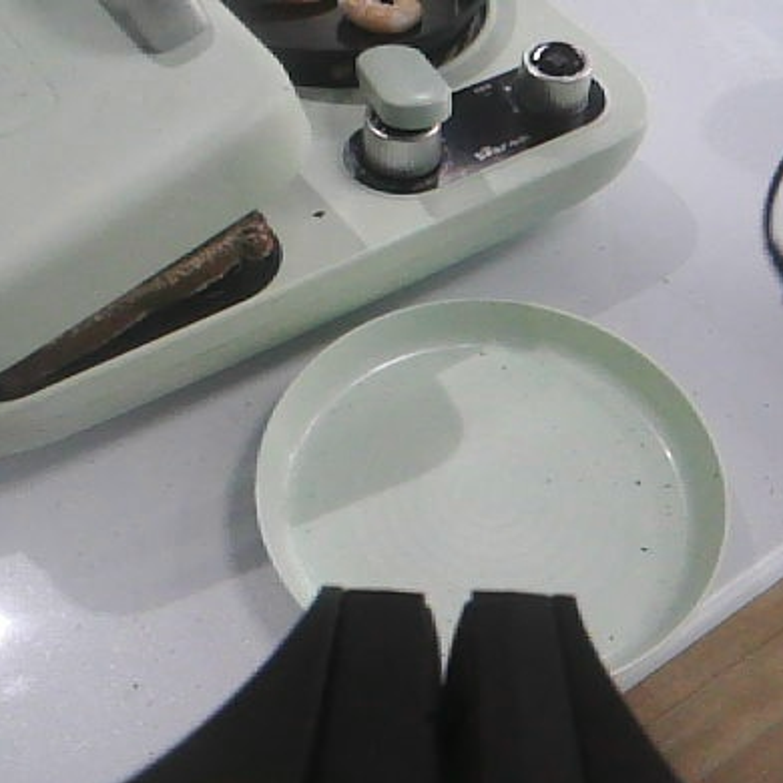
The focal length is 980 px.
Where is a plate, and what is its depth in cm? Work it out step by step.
Location: (468, 446)
Opposite edges: (265, 432), (725, 515)
Apparent span = sqrt((725 - 265)^2 + (515 - 432)^2) = 467 px
Real span: about 18.4 cm
Depth = focal length * real span / apparent span = 980 * 18.4 / 467 = 38.6 cm
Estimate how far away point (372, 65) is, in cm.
40.6
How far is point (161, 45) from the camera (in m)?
0.34
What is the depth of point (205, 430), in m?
0.41
